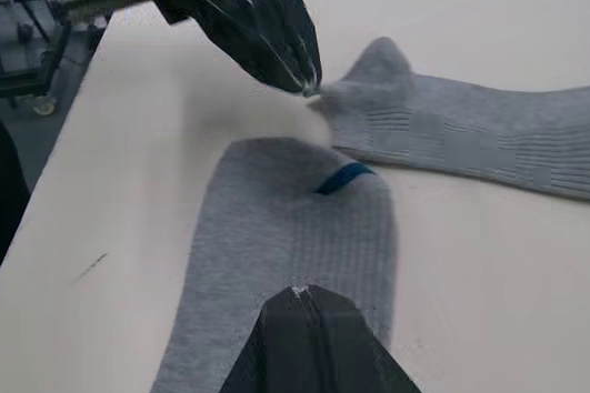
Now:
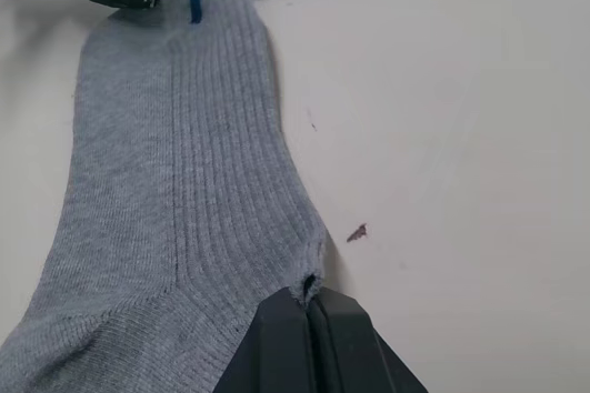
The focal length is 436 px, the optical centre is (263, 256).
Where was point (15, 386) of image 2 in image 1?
out of view
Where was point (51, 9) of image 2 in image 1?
[186, 107]
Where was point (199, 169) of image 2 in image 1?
hidden
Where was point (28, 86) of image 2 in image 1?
[151, 188]
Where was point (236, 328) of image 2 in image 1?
out of view
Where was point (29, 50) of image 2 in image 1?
[158, 147]
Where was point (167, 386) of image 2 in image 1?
out of view
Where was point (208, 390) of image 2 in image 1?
out of view
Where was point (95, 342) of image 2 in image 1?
out of view
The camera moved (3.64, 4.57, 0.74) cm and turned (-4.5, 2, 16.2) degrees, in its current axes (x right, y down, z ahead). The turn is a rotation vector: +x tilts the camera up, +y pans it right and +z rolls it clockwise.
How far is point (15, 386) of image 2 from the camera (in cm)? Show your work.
In image 1: out of view, so can't triangulate
Estimated depth ≈ 10.4 cm
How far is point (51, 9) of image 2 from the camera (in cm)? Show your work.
In image 1: (186, 107)
Lens distortion: small
Without the rotation = (186, 107) rotated by (4.5, -2, -16.2) degrees = (123, 98)
Shift in y = 98 - 9 = 89 px
Pixels from centre = 98 - 256 = -158 px
Depth = (focal length × move down - pixels from centre × move ahead) / shift = (436 × 4.57 - (-158) × 0.74) / 89 = (1992.52 - (-116.92)) / 89 = 2109.44 / 89 = 23.7 cm
